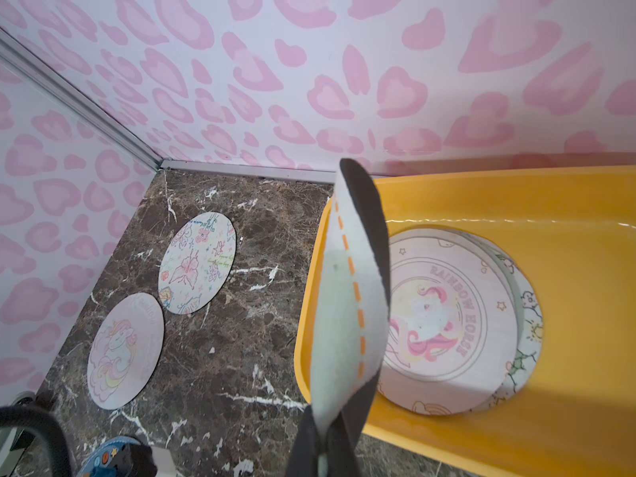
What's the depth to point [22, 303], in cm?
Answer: 53.9 cm
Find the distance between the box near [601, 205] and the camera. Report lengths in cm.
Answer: 26.6 cm
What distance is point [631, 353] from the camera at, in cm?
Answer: 24.0 cm
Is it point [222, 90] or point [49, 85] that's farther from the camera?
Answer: Point [49, 85]
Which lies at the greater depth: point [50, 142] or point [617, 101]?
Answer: Point [50, 142]
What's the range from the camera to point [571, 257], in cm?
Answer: 28.2 cm
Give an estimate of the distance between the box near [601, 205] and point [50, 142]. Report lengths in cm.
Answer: 87.0 cm
